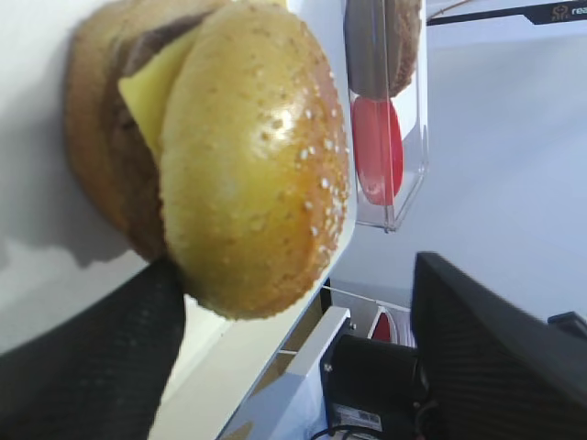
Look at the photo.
Q: Give the range difference of point (x=553, y=65) relative to point (x=225, y=258). Round it.
A: 148 centimeters
Q: Camera distance of point (x=297, y=159)? Round it.
A: 11 centimeters
Q: Estimate, in the real 3D scene, the distance from point (x=225, y=258) to point (x=554, y=363). Round it.
A: 6 centimeters
Q: Distance between point (x=278, y=242) and point (x=71, y=385) please
Round it.
A: 5 centimeters
Q: So how much further back is point (x=315, y=175) than point (x=71, y=385), then? Round it.
A: 5 centimeters
Q: Given 20 centimeters, is point (x=278, y=242) nearer the camera than that?
A: Yes
